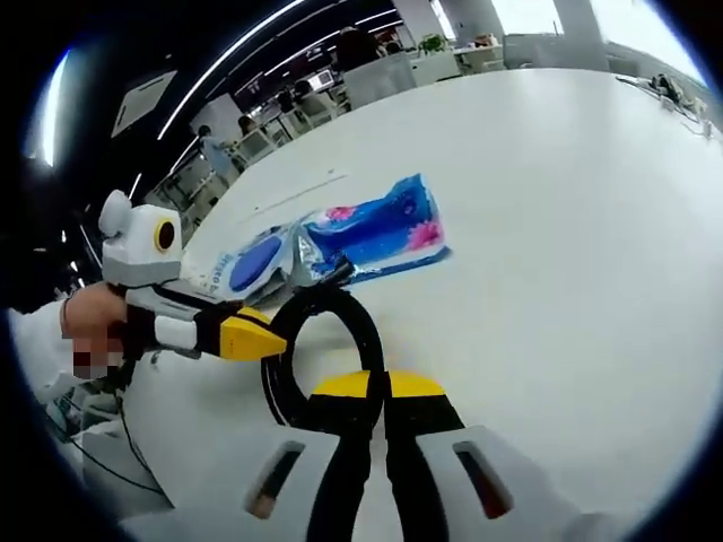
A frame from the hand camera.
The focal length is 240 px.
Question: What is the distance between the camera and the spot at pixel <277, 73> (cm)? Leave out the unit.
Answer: 230.0

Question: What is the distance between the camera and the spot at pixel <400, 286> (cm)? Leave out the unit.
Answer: 18.3

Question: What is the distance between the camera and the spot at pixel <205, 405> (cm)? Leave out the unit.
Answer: 18.2

